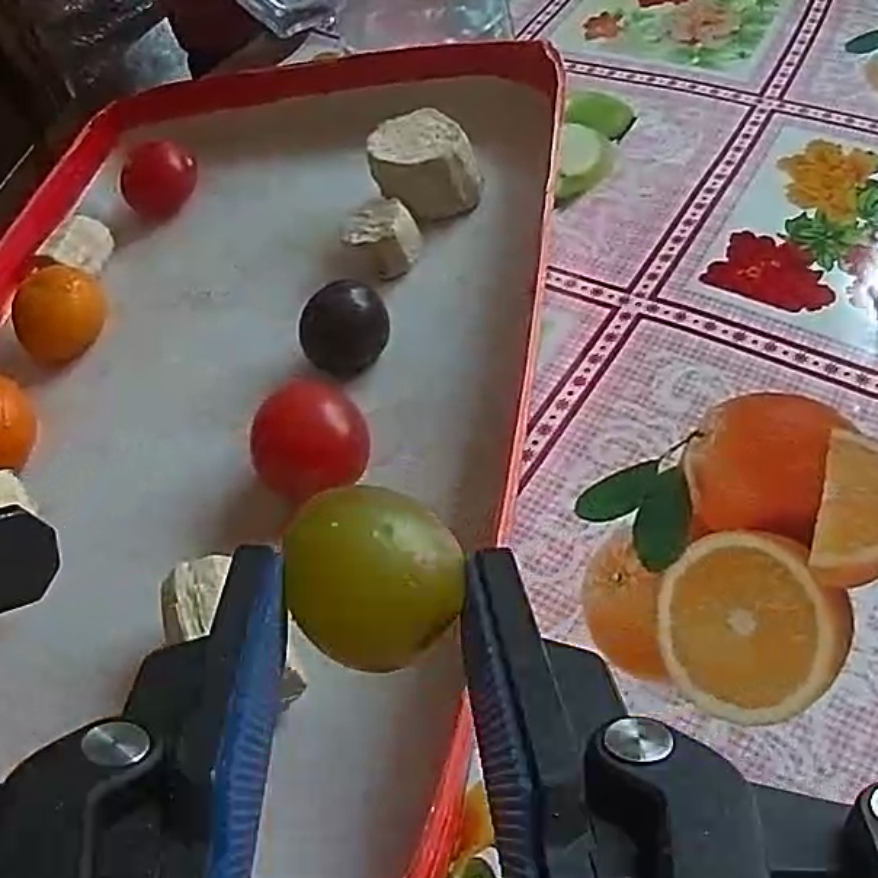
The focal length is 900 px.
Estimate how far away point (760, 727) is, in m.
0.16
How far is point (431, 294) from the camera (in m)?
0.28
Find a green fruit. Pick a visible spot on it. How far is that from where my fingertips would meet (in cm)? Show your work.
Where the fingertips would meet: pixel (371, 589), depth ≈ 12.9 cm
Green fruit: pixel (371, 572), depth ≈ 11.6 cm
Forward = object depth - fingertip depth = 11.6 - 12.9 = -1.3 cm
Right of the fingertips ≈ 0.0 cm
Down from the fingertips ≈ -0.6 cm
Straight-line distance = √(forward² + right² + down²) = √((-1.3)² + 0.0² + (-0.6)²) = 1.4 cm
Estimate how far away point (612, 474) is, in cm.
22.0
